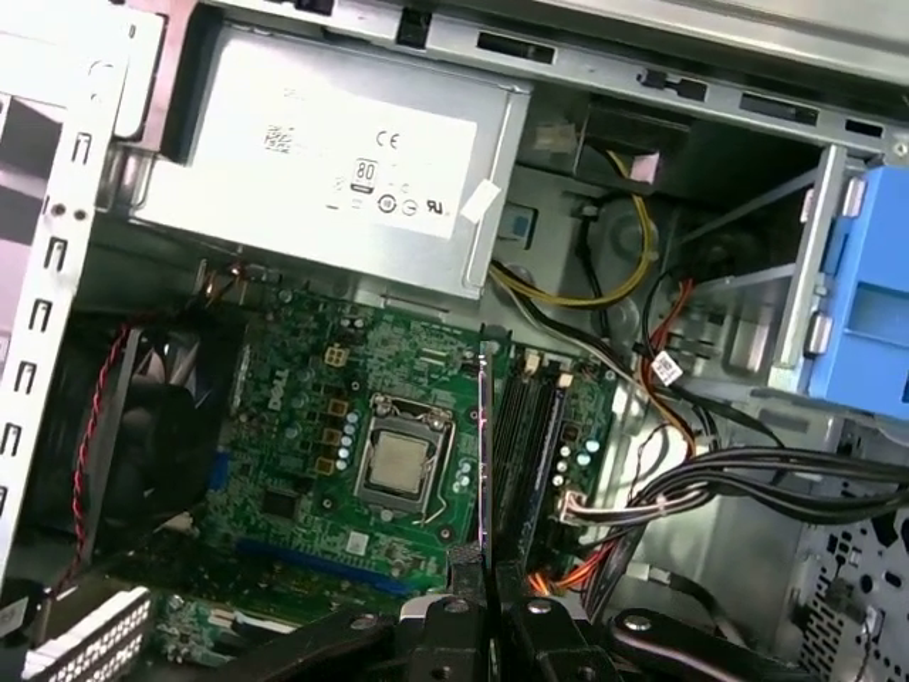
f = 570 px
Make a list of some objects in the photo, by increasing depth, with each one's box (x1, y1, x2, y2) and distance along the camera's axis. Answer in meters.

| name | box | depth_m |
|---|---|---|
| blue plastic drive bracket | [808, 168, 909, 421] | 0.185 |
| metal computer case | [0, 0, 905, 612] | 0.193 |
| black cooling fan | [27, 317, 241, 557] | 0.242 |
| black cable bundle | [641, 270, 785, 448] | 0.265 |
| black cable bundle | [571, 448, 909, 622] | 0.273 |
| yellow cable | [491, 152, 653, 307] | 0.302 |
| black cable bundle | [497, 263, 631, 374] | 0.336 |
| silver CPU processor | [355, 394, 454, 516] | 0.339 |
| green motherboard | [202, 290, 484, 594] | 0.339 |
| black cable bundle | [574, 195, 611, 338] | 0.348 |

